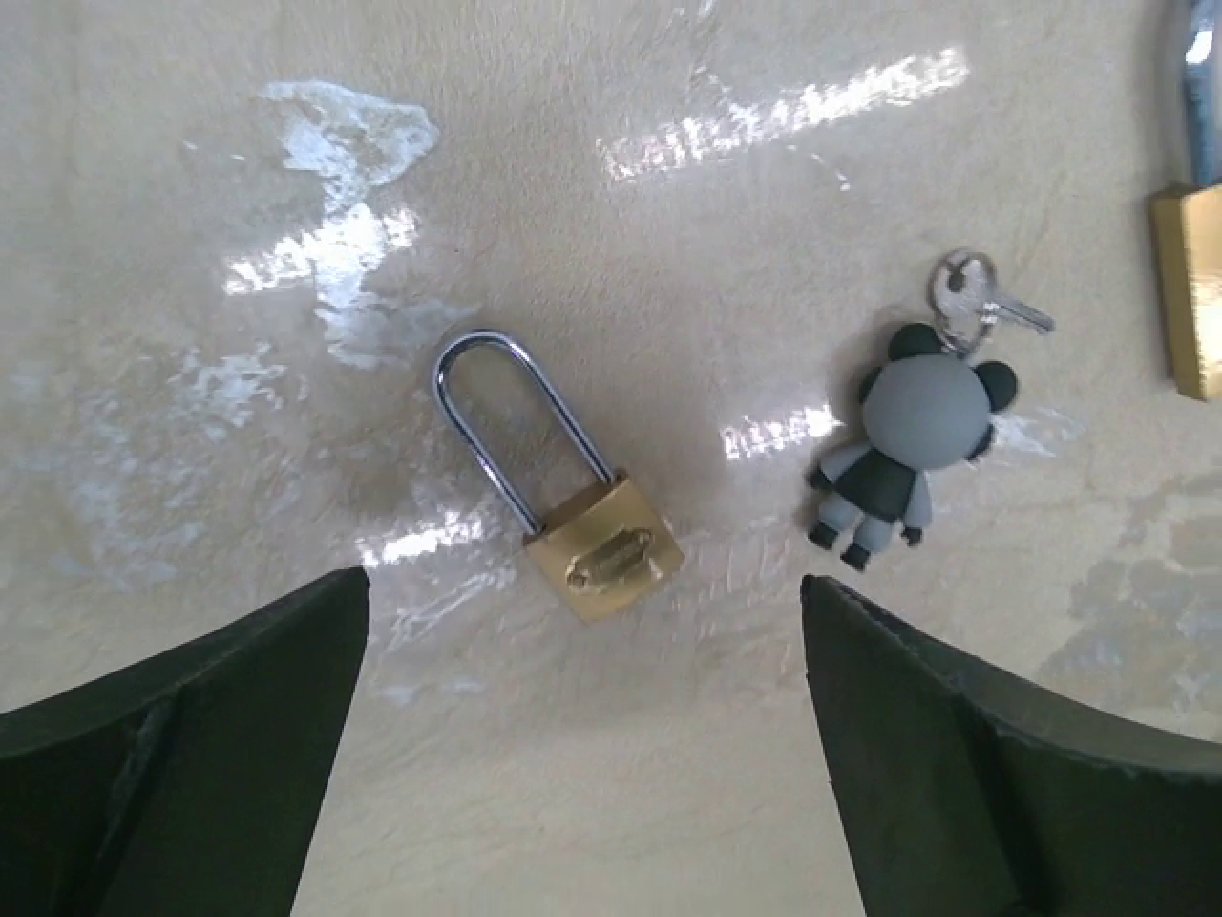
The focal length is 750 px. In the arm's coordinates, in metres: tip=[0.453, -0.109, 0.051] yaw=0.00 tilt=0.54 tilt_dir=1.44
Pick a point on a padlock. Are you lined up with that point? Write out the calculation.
Padlock: pixel (604, 549)
Going straight down, the gripper lands at: (577, 536)
Error right in the image ≈ 0.007 m
Error up in the image ≈ -0.003 m
Image right, in the arm's axes = (cos(yaw), sin(yaw)) = (cos(0.00), sin(0.00)) = (1.000, 0.000)
Image up, in the arm's axes = (-sin(yaw), cos(yaw)) = (0.000, 1.000)
Move = error right * image right + error up * image up = 0.007 * (1.000, 0.000) + (-0.003) * (0.000, 1.000) = (0.007, -0.003) m
Target = tip + move = (0.453, -0.109) + (0.007, -0.003) = (0.460, -0.112) m
Length of the move = sqrt(0.007^2 + (-0.003)^2) = 0.008 m
Lined up (within 0.02 m)? 0.008 < 0.02, so yes
